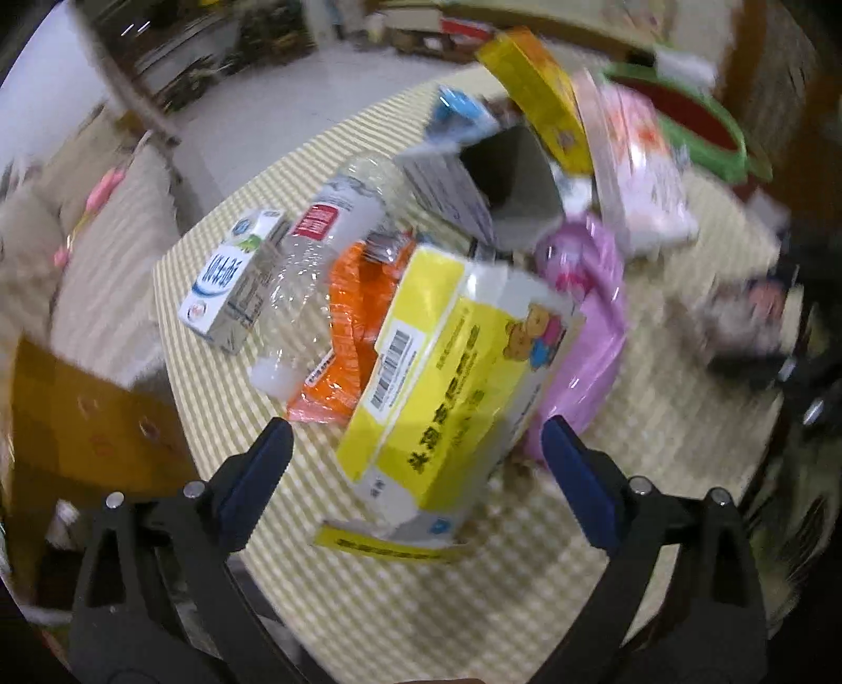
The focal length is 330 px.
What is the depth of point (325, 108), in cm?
130.0
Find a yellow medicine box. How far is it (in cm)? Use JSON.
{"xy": [452, 379], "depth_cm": 12.2}
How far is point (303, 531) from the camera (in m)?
0.17
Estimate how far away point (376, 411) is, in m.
0.14
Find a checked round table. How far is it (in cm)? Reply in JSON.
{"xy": [526, 561], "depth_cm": 13.9}
